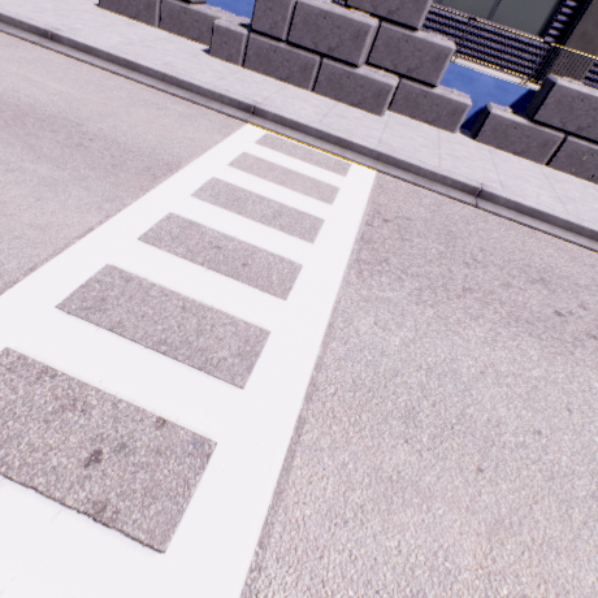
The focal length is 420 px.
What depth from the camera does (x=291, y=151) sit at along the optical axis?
27.3 ft

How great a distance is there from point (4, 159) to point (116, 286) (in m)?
2.87

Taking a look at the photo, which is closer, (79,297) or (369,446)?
(369,446)

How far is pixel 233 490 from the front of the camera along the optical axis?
285 centimetres

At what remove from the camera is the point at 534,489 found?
3.75m

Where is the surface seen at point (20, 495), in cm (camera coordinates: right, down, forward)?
(-174, 123, 238)

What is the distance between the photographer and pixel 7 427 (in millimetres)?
2655

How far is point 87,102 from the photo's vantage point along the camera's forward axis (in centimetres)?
732

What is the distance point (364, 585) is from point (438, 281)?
423 centimetres

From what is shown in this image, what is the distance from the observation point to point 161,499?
264 cm

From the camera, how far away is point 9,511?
2296 mm

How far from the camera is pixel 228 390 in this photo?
11.5 ft

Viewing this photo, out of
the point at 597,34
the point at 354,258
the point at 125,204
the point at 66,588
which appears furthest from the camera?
the point at 597,34

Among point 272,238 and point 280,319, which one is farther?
point 272,238

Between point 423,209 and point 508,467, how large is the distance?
16.8 feet

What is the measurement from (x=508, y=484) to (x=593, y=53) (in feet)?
44.5

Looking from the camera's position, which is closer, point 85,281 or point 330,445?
point 330,445

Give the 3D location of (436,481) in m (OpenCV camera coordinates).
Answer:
(1.10, 1.50, 3.47)

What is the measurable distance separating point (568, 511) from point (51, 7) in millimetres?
14789

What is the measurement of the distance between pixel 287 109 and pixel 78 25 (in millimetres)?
5854

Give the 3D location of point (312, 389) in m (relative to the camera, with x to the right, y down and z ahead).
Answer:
(0.11, 0.83, 3.81)

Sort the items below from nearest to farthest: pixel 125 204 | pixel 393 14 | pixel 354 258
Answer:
1. pixel 125 204
2. pixel 354 258
3. pixel 393 14

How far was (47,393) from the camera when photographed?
294 centimetres
